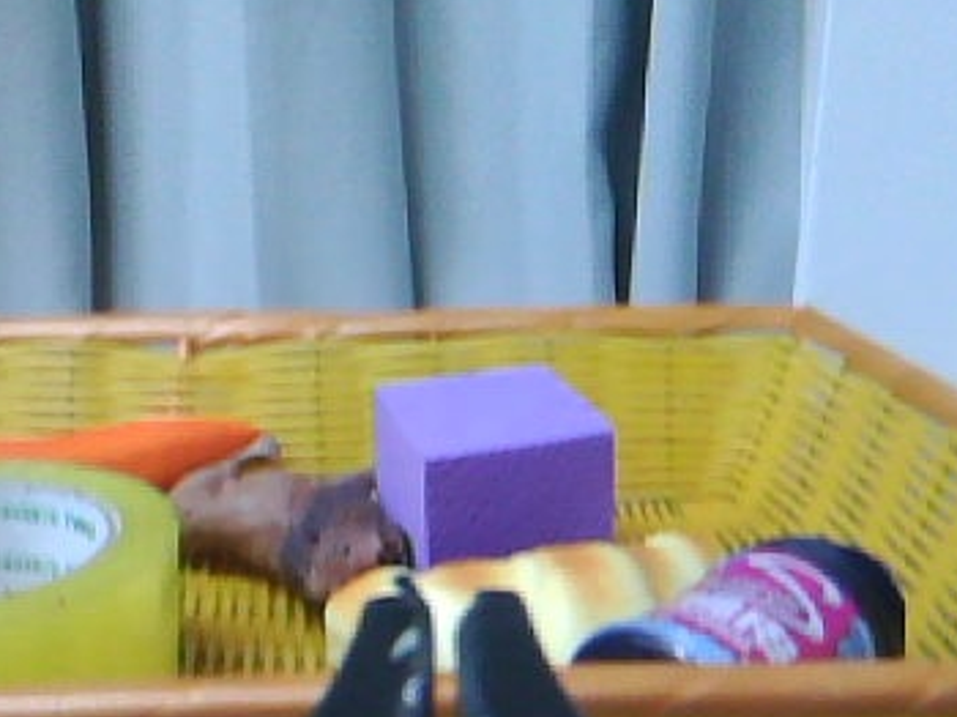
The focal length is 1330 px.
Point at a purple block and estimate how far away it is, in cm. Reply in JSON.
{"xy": [493, 458], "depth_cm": 38.3}
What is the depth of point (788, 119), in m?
0.652
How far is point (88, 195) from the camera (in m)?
0.669
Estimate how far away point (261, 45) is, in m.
0.630
